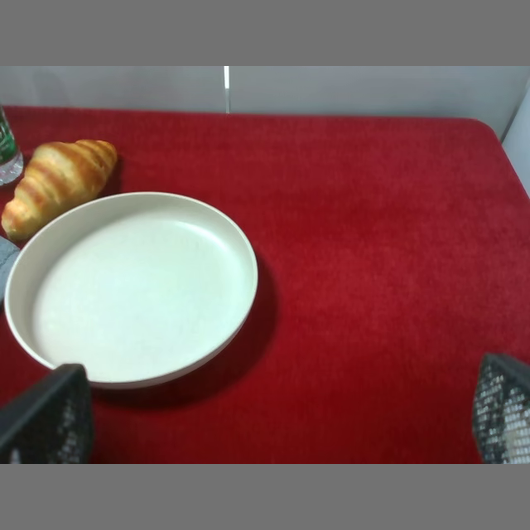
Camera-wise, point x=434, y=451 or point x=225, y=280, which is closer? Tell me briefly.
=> Looks like point x=434, y=451.
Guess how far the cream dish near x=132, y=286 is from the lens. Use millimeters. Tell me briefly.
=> The cream dish near x=132, y=286 sits about 437 mm away.
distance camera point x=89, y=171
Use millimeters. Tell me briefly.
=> It's about 510 mm away.
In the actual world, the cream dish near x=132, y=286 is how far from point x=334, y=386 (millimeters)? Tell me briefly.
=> I get 228 mm.
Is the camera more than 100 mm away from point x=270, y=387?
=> Yep
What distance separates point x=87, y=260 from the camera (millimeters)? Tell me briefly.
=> 457 mm from the camera.
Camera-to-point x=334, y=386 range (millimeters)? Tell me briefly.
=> About 363 mm.
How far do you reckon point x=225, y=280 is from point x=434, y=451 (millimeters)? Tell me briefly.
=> Around 240 mm.
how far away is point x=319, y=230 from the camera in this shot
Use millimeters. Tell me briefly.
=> Somewhere near 500 mm.
